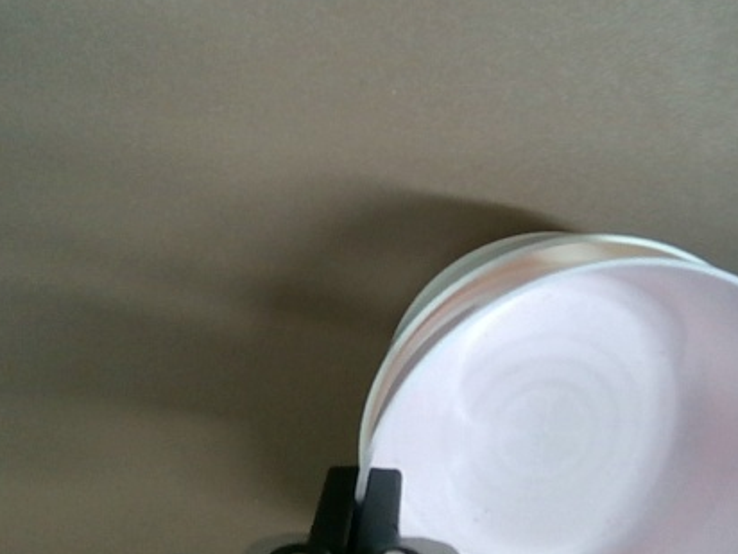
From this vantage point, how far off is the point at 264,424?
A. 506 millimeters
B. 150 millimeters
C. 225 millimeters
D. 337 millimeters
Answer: C
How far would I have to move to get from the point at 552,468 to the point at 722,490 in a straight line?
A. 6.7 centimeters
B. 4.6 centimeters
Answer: B
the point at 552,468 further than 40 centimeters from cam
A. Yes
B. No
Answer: B
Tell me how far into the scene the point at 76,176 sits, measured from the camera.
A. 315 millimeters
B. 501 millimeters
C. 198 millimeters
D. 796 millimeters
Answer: C
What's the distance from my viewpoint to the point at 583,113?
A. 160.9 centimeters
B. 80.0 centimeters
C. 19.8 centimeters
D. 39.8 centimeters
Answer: C
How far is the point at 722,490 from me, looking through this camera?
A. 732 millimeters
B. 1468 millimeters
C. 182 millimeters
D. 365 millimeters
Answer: C
